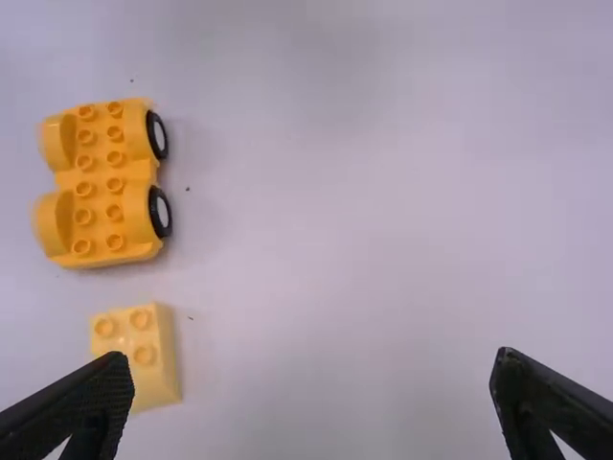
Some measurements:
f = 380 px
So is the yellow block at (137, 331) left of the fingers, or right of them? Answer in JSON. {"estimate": "left"}
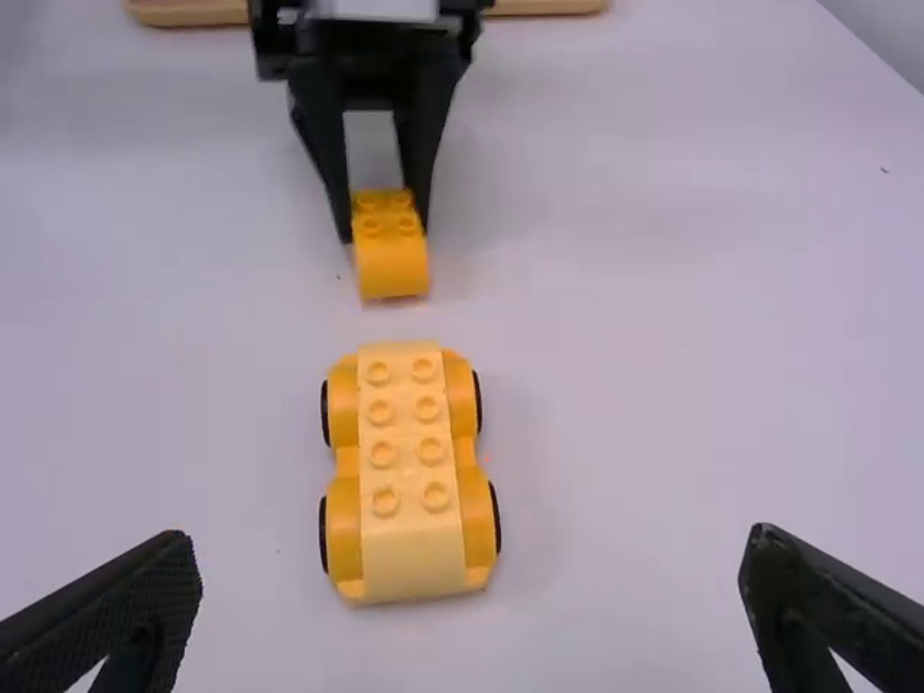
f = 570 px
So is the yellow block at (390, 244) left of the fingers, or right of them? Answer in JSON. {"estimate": "left"}
